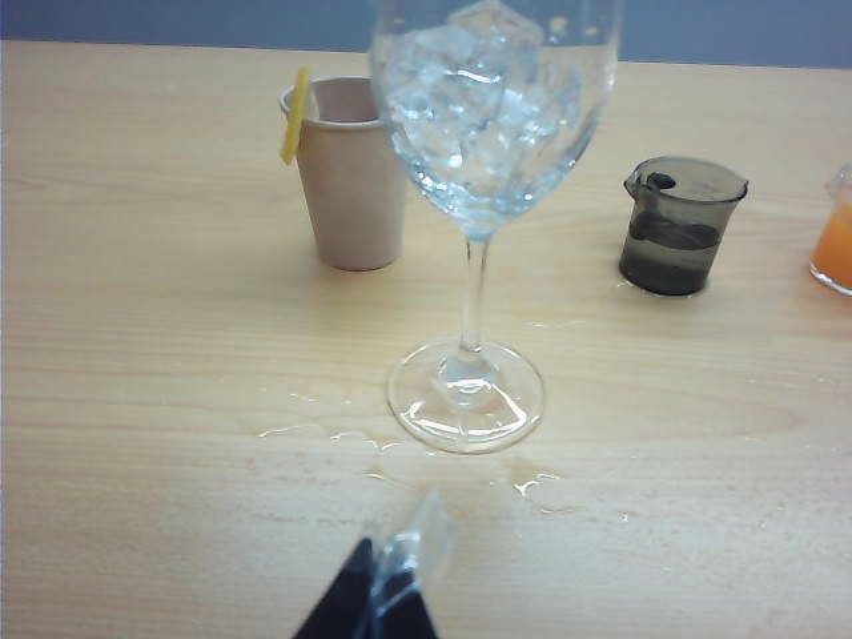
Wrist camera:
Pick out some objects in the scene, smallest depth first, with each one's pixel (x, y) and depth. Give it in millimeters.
ice cube: [489, 20]; 161 mm
ice cube: [447, 43]; 166 mm
clear wine glass: [486, 105]; 173 mm
yellow lemon slice: [301, 101]; 292 mm
small dark beaker: [683, 207]; 313 mm
white paper cup: [353, 183]; 320 mm

